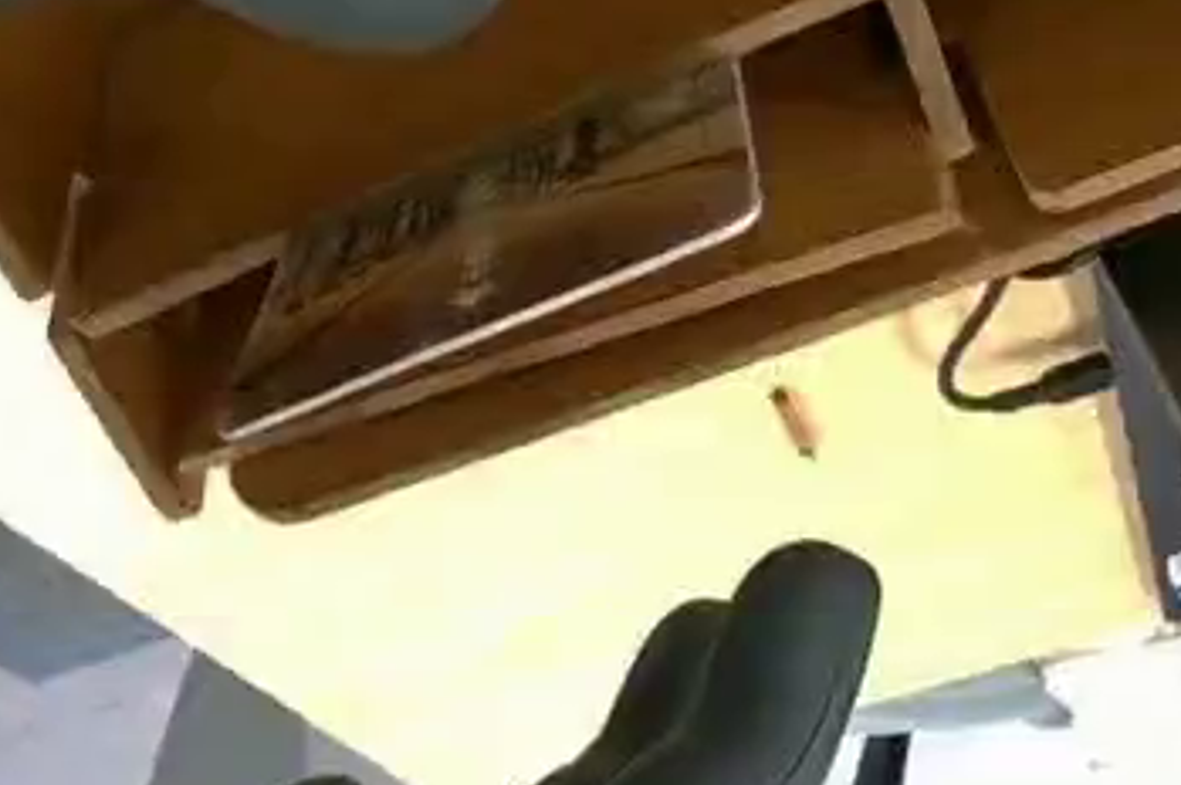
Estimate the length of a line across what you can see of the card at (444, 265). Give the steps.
True span ≈ 5.7 cm
Opposite edges: (235, 360), (750, 128)
Apparent span = √((750 - 235)² + (360 - 128)²) = 565 px
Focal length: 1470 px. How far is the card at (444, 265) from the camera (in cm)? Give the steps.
Distance from the camera = focal length · true span / apparent span = 1470 · 5.7 / 565 = 14.8 cm
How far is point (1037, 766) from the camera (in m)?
3.10
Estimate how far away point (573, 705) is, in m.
0.59
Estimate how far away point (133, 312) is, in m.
0.17
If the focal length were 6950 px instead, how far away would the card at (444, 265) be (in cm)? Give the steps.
Distance from the camera = focal length · true span / apparent span = 6950 · 5.7 / 565 = 70.1 cm
